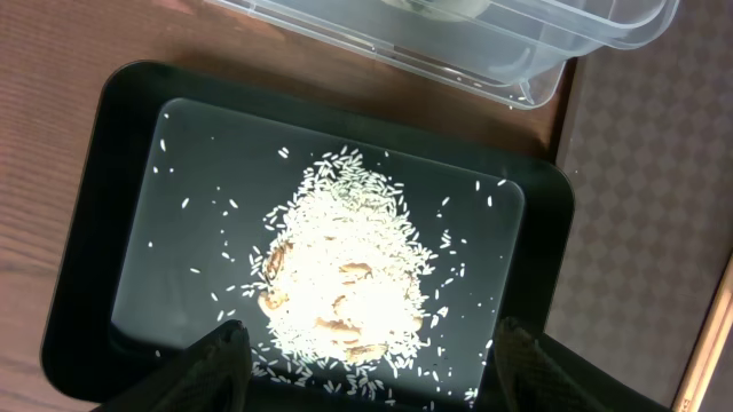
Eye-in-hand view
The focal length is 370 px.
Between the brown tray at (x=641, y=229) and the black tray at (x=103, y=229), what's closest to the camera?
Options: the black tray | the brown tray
the black tray
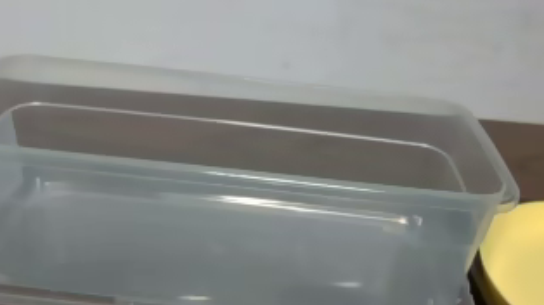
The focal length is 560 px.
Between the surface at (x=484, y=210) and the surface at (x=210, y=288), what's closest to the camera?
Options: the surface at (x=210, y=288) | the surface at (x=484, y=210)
the surface at (x=484, y=210)
